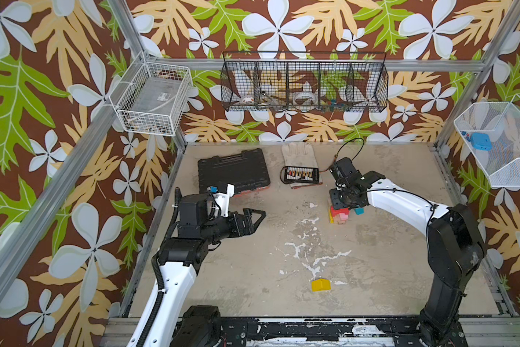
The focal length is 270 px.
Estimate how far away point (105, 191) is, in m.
0.76
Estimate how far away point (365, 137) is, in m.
1.24
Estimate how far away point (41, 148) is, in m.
0.56
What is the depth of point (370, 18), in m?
0.84
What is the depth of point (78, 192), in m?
0.67
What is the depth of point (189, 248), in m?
0.54
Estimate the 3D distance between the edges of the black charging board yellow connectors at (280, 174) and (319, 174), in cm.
15.7
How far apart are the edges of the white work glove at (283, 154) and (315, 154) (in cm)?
14.1
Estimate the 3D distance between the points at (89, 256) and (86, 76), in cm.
46.7
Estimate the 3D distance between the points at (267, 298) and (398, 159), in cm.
77.2
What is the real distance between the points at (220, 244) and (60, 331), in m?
0.40
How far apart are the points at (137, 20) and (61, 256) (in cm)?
70.7
